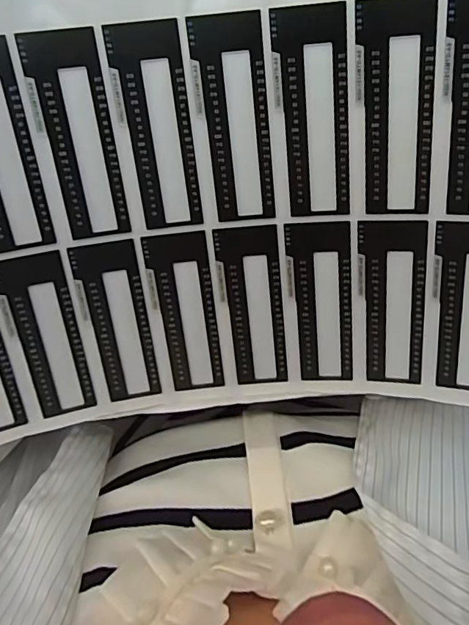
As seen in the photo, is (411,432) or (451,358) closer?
(451,358)

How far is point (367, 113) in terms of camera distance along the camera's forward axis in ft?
0.561

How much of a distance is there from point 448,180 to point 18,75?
176mm

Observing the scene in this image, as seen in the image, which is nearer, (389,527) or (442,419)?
(389,527)

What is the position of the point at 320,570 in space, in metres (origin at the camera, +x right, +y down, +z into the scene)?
(0.040, 0.110, 0.256)

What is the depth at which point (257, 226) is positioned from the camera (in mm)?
206

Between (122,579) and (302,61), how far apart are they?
239 mm

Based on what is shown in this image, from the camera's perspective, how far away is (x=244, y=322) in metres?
0.236

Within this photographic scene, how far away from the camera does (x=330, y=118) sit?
174 mm

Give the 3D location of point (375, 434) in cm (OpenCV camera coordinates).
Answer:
(8.3, 6.3, 30.3)

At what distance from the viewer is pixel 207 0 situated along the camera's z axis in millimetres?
150

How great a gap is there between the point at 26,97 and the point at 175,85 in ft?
0.191

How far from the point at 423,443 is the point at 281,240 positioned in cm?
16.3

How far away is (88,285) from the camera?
21.8 centimetres

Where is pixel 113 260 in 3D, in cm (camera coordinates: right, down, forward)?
(-5.5, -2.7, 21.3)

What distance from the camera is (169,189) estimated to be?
0.639 feet

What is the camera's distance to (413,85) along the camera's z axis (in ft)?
0.528

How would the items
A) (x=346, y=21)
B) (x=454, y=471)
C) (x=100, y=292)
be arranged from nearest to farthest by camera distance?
(x=346, y=21) → (x=100, y=292) → (x=454, y=471)

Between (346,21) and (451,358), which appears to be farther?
(451,358)

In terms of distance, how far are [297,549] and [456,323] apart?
0.469ft

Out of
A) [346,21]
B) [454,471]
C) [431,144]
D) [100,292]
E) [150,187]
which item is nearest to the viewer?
[346,21]

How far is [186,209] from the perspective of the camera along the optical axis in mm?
201

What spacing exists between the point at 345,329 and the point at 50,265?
0.140 metres
